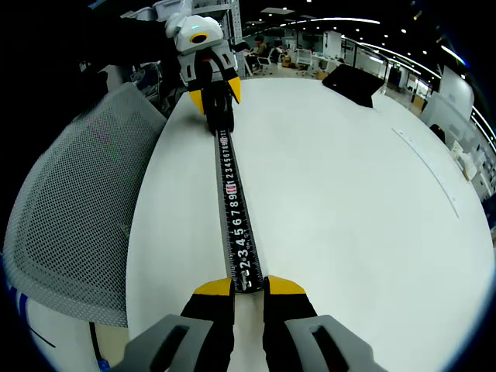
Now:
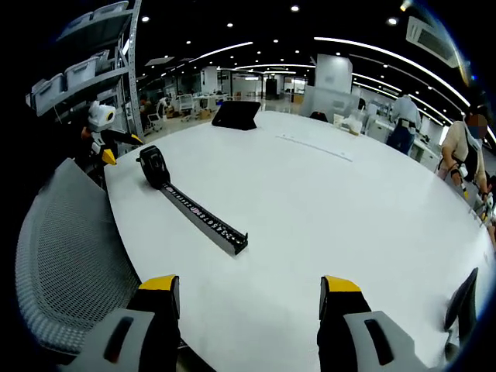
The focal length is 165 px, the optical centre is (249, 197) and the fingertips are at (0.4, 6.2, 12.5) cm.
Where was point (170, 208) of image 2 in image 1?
[210, 167]
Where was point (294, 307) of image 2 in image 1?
out of view
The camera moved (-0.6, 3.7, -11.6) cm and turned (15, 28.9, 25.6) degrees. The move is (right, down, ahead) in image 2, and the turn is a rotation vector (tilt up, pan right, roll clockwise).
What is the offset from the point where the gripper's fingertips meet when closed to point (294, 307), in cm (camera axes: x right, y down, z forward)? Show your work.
Match in image 1: out of view, so can't triangulate
Depth by eye ≈ 14.8 cm
Right of the camera ≈ 4.9 cm
Down from the camera ≈ 12.2 cm
Offset = (right, down, depth) - fingertips = (4.9, 12.2, 14.8) - (0.4, 6.2, 12.5) = (4.5, 6.0, 2.3) cm
Between the fingers? no
